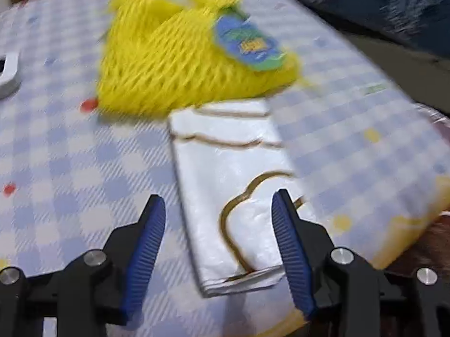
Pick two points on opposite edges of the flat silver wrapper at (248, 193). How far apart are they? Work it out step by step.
True size ≈ 7.4 cm
Endpoints: (181, 208), (300, 182)
Apparent size = √((300 − 181)² + (208 − 182)²) = 122 px
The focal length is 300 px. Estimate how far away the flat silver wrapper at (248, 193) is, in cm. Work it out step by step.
Depth = focal length × true size ÷ apparent size = 300 × 7.4 ÷ 122 = 18.2 cm
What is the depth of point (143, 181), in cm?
17.8
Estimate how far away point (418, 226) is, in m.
0.172
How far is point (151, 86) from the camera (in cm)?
20.4
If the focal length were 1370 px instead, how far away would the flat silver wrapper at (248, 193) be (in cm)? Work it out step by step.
Depth = focal length × true size ÷ apparent size = 1370 × 7.4 ÷ 122 = 83.1 cm
